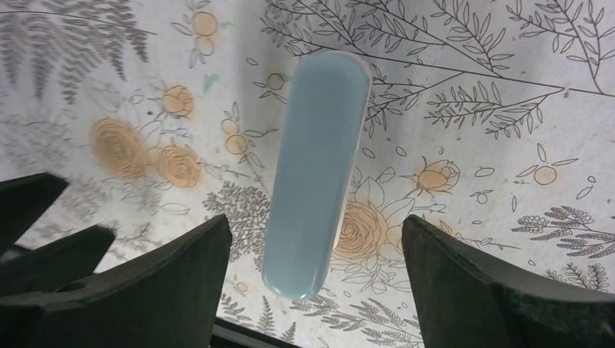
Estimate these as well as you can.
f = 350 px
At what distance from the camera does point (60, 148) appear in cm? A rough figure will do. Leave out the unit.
23

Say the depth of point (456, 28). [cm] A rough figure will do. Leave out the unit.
14

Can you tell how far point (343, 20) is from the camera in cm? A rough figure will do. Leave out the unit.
15

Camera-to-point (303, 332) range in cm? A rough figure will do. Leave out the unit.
24

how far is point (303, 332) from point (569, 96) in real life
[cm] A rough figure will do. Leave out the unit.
20

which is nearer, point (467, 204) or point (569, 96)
point (569, 96)

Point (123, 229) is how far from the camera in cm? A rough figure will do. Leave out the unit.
24

